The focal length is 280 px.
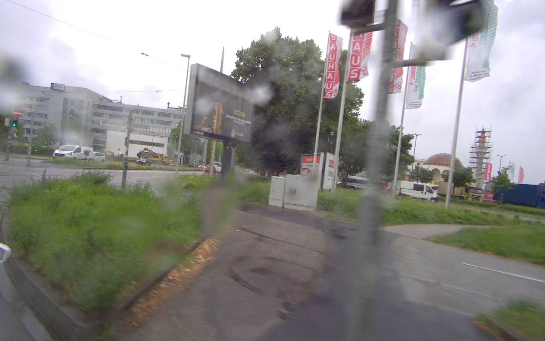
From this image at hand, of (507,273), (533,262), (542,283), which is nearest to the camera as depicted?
(542,283)

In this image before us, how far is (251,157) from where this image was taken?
41680mm

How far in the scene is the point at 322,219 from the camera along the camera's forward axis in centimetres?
949

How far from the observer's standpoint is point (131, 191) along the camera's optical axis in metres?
8.22

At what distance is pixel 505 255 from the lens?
22.7 ft

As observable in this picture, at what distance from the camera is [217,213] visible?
5.96m

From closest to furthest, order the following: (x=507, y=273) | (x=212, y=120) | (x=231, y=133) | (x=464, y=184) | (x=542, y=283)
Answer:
(x=542, y=283)
(x=507, y=273)
(x=212, y=120)
(x=231, y=133)
(x=464, y=184)

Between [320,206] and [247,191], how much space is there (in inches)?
147

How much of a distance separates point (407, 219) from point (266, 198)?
5.67 m

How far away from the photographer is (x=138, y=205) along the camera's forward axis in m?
6.22

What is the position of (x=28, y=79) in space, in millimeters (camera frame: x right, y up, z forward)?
(-18918, 7290, 21630)

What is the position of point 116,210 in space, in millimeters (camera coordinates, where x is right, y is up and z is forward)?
(-3297, -649, 5871)

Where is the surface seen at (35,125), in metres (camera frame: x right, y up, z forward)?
(-18.72, 4.01, 22.03)

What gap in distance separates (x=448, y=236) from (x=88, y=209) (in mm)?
9795

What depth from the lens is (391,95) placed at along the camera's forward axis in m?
1.85

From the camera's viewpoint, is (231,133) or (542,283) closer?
(542,283)

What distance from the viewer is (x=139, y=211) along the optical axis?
19.0 feet

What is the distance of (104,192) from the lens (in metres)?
7.73

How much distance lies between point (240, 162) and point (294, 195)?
36.9 meters

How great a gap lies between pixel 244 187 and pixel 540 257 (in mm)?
11121

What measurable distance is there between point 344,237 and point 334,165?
27.4 feet

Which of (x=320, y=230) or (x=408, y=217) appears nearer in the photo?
(x=320, y=230)
